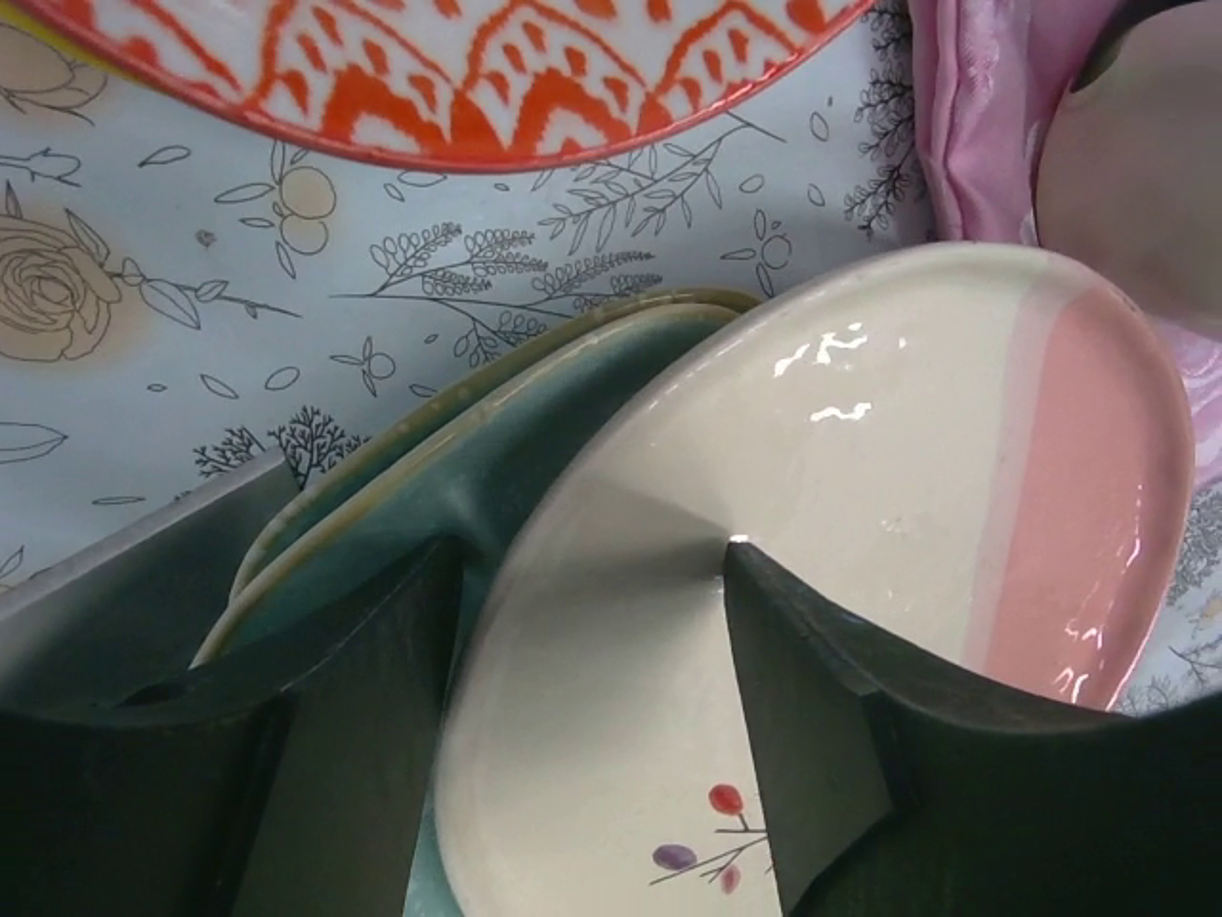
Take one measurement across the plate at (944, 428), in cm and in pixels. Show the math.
Physical size ≈ 18.9 cm
Opposite edges: (437, 818), (1168, 359)
Size in the image = √((1168 − 437)² + (818 − 359)²) = 863 px
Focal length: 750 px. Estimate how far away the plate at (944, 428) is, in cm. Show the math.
Distance = focal length × physical size / size in the image = 750 × 18.9 / 863 = 16.4 cm
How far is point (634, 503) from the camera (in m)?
0.132
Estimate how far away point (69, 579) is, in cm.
15.4
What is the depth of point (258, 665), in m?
0.082
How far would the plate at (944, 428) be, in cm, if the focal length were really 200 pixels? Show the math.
Distance = focal length × physical size / size in the image = 200 × 18.9 / 863 = 4.4 cm
